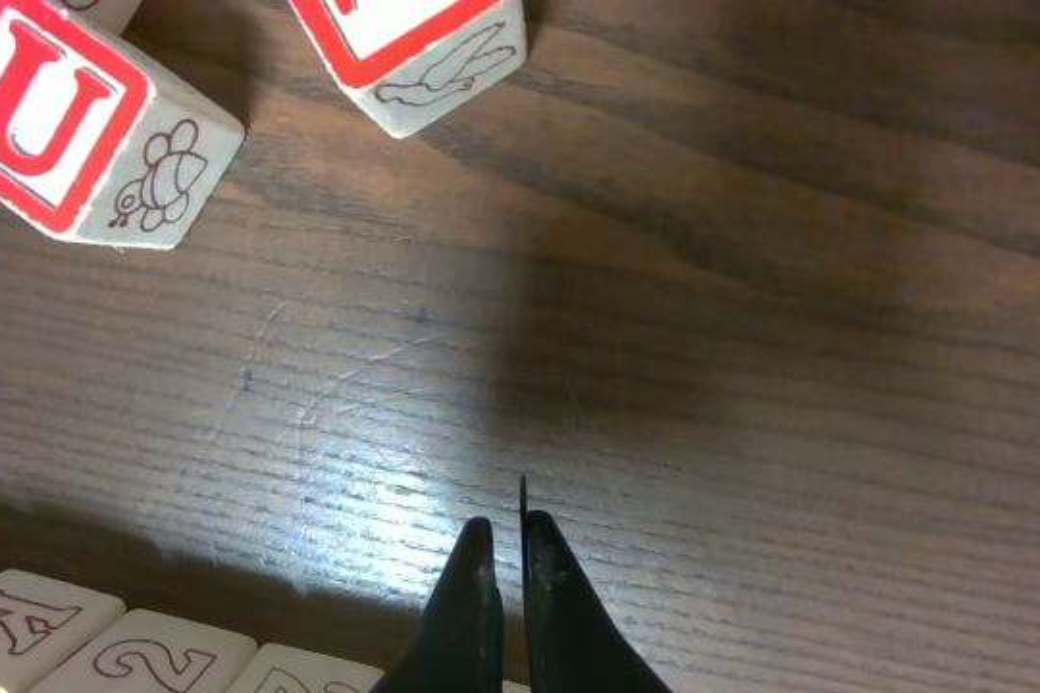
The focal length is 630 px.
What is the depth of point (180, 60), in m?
0.12
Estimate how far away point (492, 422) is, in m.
0.12
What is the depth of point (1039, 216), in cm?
11.3
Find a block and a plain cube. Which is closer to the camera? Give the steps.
Block: at (66, 124), depth ≈ 9.5 cm
Plain cube: at (160, 653), depth ≈ 12.2 cm
Comparison: 9.5 < 12.2
Closer: block
